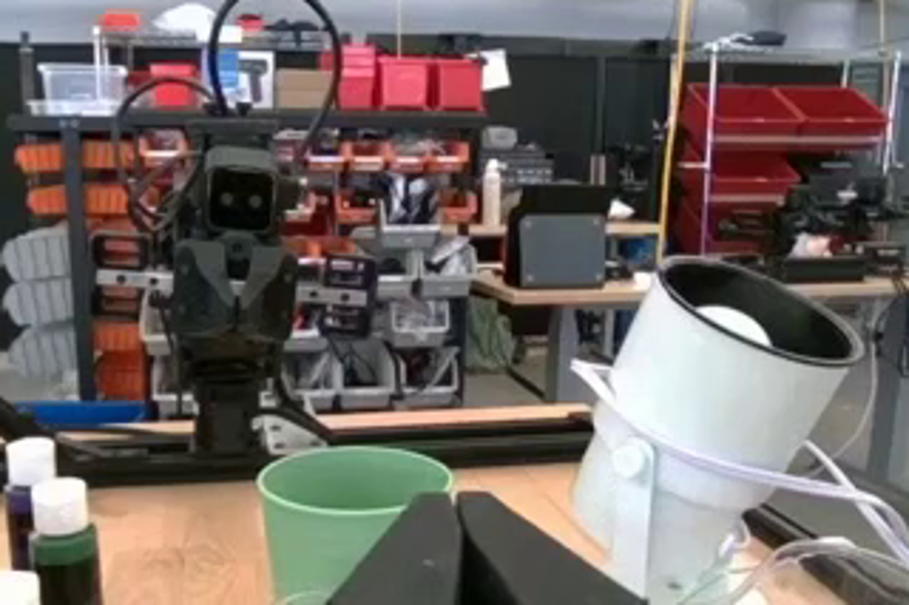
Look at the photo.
Query: Relative to the gripper, how far over to the left or right is the green cup at (365,481)?
Result: Left: 11 millimeters
Query: Question for the scene: gripper goes 220 millimeters ahead in its facing direction — is the green cup at (365,481) still beyond it?
a: No b: Yes
Result: b
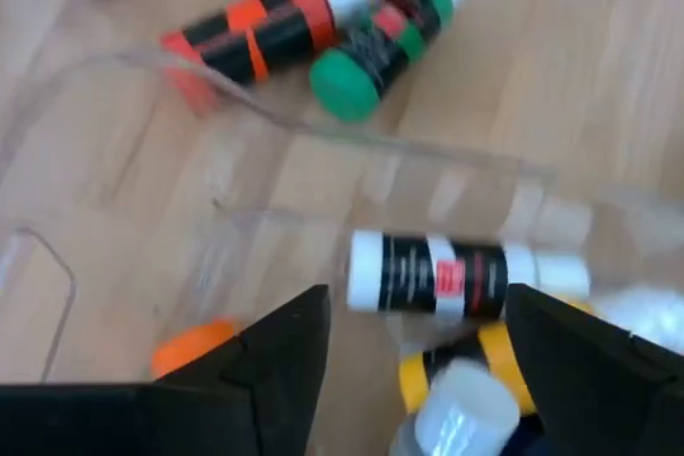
Query: Relative to the gripper, how far over to the left or right is the white cap at (469,416)?
Result: Right: 15 millimeters
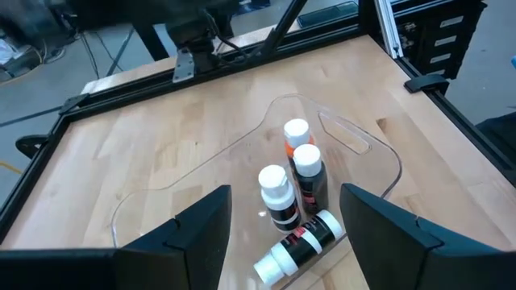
Query: Relative to the gripper, how far over to the left or right is the white cap at (307,152)?
a: right: 32 millimeters b: left: 32 millimeters
Result: a
